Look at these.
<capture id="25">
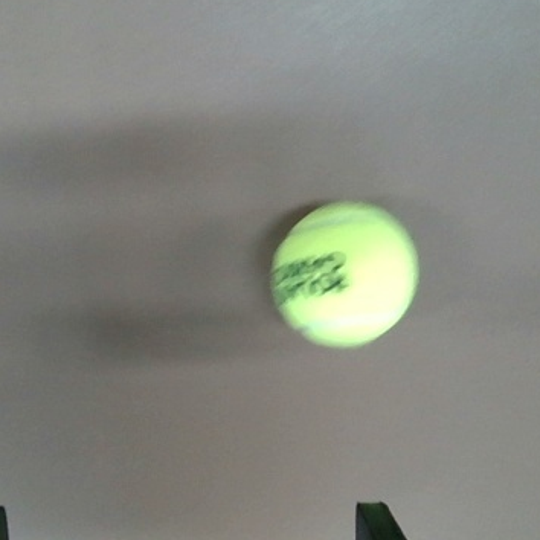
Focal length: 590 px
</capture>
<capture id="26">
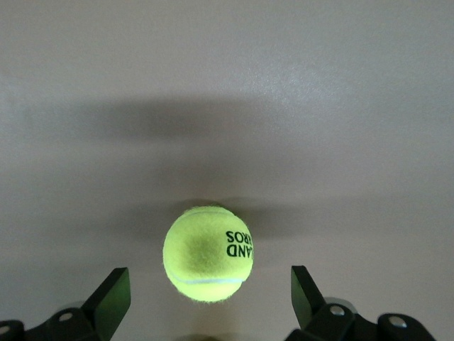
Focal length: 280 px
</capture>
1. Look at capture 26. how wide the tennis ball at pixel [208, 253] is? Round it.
7 cm.
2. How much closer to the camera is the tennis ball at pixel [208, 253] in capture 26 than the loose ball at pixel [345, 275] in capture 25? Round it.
7 cm.
